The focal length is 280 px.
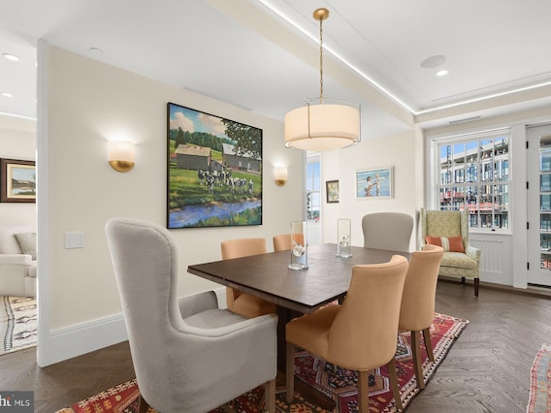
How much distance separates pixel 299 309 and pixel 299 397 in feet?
2.87

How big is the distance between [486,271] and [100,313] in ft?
16.4

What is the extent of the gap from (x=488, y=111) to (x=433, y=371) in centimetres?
355

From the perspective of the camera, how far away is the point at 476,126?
425cm

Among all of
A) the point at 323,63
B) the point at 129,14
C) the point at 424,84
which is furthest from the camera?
the point at 424,84

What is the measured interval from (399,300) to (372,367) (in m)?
0.35

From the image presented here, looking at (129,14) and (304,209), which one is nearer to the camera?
(129,14)

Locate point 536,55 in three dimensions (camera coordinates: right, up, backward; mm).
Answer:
(2662, 1534, -2855)

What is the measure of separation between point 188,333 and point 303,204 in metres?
3.32

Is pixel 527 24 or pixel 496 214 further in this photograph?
pixel 496 214

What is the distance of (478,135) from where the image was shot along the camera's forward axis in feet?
14.3

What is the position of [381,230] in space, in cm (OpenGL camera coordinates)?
(121, -27, -321)

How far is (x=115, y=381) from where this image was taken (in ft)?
6.33

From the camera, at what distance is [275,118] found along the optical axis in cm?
392

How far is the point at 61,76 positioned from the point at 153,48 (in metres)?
0.74

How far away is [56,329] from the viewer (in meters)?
2.19

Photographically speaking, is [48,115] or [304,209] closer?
[48,115]

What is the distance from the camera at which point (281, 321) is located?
5.94 ft

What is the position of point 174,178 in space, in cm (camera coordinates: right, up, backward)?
(-103, 28, -288)

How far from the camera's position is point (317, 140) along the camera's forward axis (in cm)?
215

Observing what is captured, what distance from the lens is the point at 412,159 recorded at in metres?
4.40

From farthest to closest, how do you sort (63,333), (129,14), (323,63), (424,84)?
(424,84) → (323,63) → (63,333) → (129,14)

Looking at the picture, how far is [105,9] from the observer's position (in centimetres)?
180
